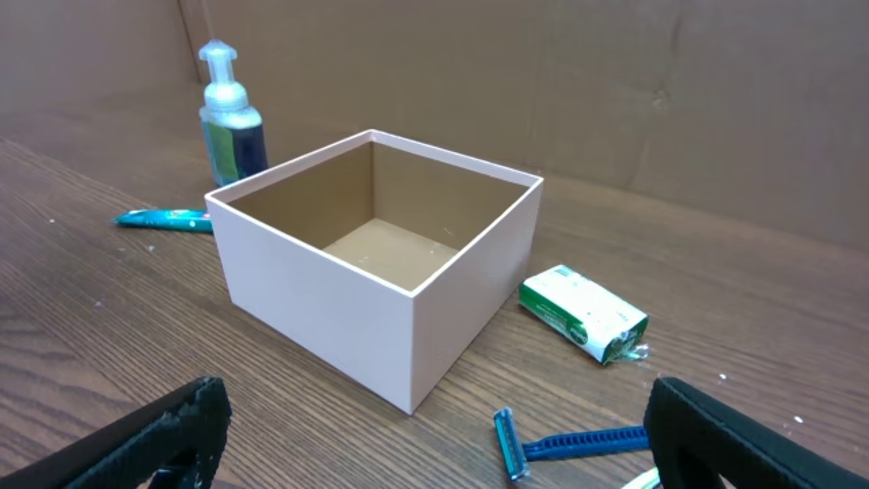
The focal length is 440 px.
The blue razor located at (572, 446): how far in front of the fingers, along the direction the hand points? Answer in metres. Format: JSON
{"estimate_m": 0.119}

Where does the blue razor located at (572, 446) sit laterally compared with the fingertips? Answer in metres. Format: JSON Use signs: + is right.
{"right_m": 0.085}

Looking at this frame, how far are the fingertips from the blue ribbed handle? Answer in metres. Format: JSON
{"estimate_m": 0.223}

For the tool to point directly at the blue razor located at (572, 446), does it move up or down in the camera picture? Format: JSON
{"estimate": "down"}

